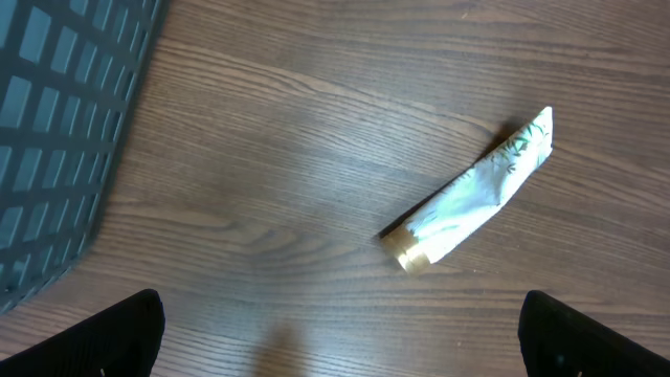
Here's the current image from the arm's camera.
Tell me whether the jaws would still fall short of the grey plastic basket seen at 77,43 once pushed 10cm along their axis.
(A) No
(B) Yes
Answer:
B
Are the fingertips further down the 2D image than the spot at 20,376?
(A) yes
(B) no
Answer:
B
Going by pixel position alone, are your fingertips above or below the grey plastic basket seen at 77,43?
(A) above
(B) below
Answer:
B
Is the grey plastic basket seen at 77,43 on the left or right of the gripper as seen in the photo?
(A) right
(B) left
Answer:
B
